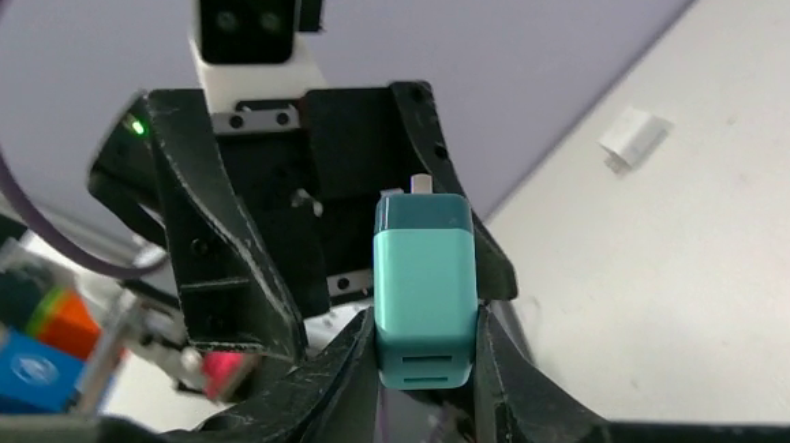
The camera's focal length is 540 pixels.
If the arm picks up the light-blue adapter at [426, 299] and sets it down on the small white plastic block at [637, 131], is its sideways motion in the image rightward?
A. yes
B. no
A.
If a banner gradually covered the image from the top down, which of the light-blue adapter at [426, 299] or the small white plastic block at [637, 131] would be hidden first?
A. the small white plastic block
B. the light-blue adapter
A.
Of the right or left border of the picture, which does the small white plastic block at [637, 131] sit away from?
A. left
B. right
A.
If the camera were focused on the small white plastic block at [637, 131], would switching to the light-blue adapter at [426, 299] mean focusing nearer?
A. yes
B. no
A.
